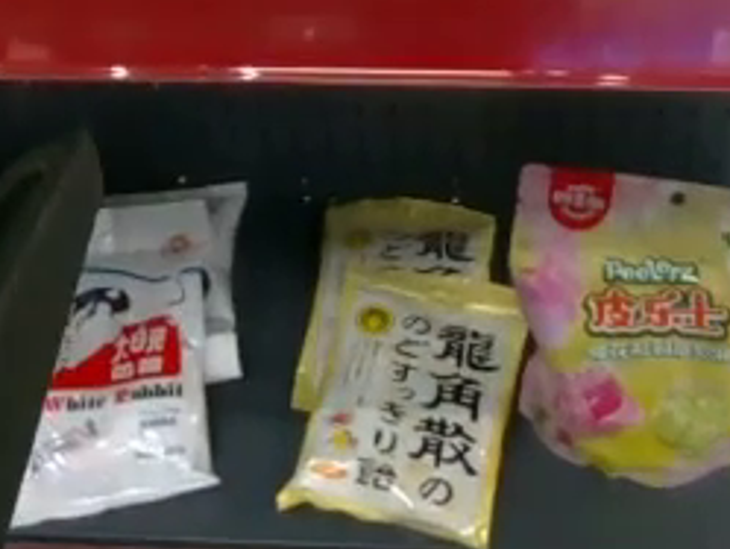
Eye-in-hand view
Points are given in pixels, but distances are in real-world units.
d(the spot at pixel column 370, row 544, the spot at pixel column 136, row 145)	35.3 cm
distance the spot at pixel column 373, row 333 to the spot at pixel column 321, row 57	40.1 cm
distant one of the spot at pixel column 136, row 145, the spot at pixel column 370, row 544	the spot at pixel column 136, row 145
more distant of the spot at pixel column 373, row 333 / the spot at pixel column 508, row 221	the spot at pixel column 508, row 221
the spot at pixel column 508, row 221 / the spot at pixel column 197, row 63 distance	51.3 cm
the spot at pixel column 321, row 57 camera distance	28.0 cm
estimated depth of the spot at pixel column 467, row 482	60.2 cm
